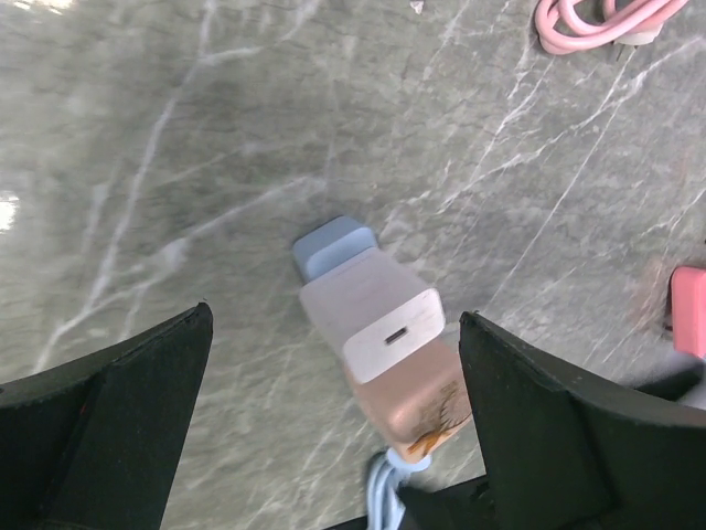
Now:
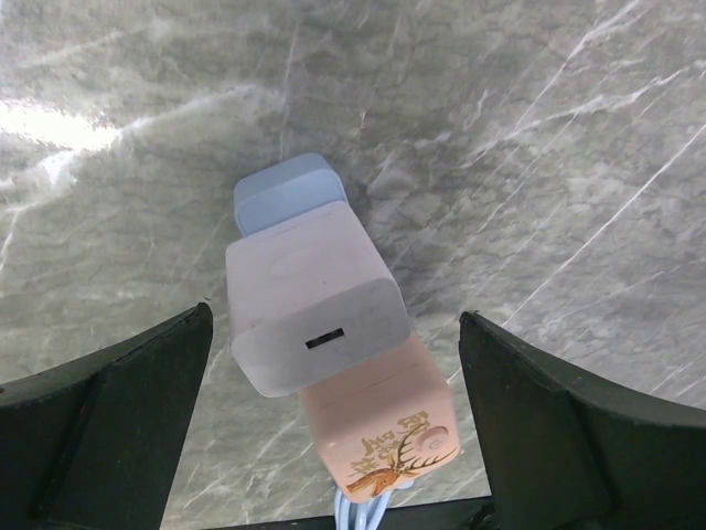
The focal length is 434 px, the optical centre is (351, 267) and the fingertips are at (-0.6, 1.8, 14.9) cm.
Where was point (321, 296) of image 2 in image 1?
[394, 307]
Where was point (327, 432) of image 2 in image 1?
[394, 405]
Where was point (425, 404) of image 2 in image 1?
[455, 375]
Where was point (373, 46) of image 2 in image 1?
[380, 142]
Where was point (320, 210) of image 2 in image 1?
[362, 254]
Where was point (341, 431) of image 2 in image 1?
[404, 402]
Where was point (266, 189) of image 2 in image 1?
[325, 246]
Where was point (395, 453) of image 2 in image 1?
[437, 416]
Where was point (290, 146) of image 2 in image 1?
[328, 214]
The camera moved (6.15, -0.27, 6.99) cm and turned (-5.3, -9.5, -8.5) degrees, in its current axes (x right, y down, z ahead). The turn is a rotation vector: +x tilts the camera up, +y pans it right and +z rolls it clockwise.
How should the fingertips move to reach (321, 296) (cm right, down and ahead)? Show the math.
In image 1: (394, 307)
Lens distortion: small
Without the rotation = (394, 307) rotated by (5.3, 9.5, 8.5) degrees = (464, 279)
Disparity in x = 464 - 321 = 143 px
Pixels from centre = 464 - 351 = 113 px
Depth = (focal length · move right - pixels from centre · move ahead) / disparity = (434 · 6.15 - 113 · 6.99) / 143 = (2669.1 - 789.87) / 143 = 1879.23 / 143 = 13.1 cm
Right of the camera = (x - centre x) · depth / focal length = (321 - 351) · 13.1 / 434 = -0.9 cm
Down from the camera = (y - centre y) · depth / focal length = (296 - 267) · 13.1 / 434 = 0.9 cm
From the fingertips = (right, down, depth) - fingertips = (-0.9, 0.9, 13.1) - (-0.6, 1.8, 14.9) = (-0.3, -0.9, -1.8) cm
Between the fingers? no
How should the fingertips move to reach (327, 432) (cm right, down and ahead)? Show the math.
In image 1: (394, 405)
Lens distortion: small
Without the rotation = (394, 405) rotated by (5.3, 9.5, 8.5) degrees = (448, 375)
Disparity in x = 448 - 327 = 121 px
Pixels from centre = 448 - 351 = 97 px
Depth = (focal length · move right - pixels from centre · move ahead) / disparity = (434 · 6.15 - 97 · 6.99) / 121 = (2669.1 - 678.03) / 121 = 1991.07 / 121 = 16.5 cm
Right of the camera = (x - centre x) · depth / focal length = (327 - 351) · 16.5 / 434 = -0.9 cm
Down from the camera = (y - centre y) · depth / focal length = (432 - 267) · 16.5 / 434 = 6.3 cm
From the fingertips = (right, down, depth) - fingertips = (-0.9, 6.3, 16.5) - (-0.6, 1.8, 14.9) = (-0.3, 4.5, 1.6) cm
Between the fingers? no
